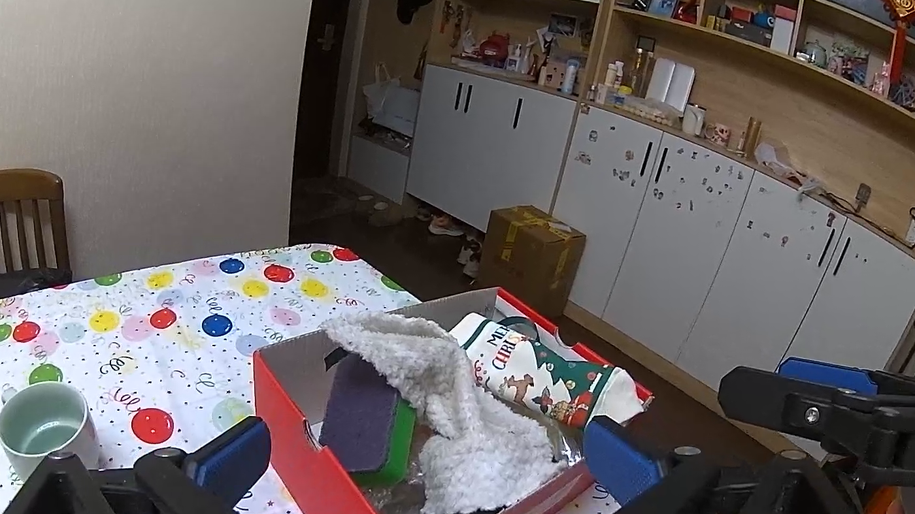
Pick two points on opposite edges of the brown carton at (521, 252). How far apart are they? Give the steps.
Physical size ≈ 43.8 cm
Edge pixels: (485, 236), (574, 277)
Size in pixels = √((574 - 485)² + (277 - 236)²) = 98 px
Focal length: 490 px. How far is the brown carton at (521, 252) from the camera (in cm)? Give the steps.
Distance from the camera = focal length × physical size / size in pixels = 490 × 43.8 / 98 = 219.0 cm
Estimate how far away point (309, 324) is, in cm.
59.9
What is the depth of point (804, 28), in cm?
125.6
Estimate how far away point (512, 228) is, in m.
2.05
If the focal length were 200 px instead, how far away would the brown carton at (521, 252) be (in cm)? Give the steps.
Distance from the camera = focal length × physical size / size in pixels = 200 × 43.8 / 98 = 89.4 cm
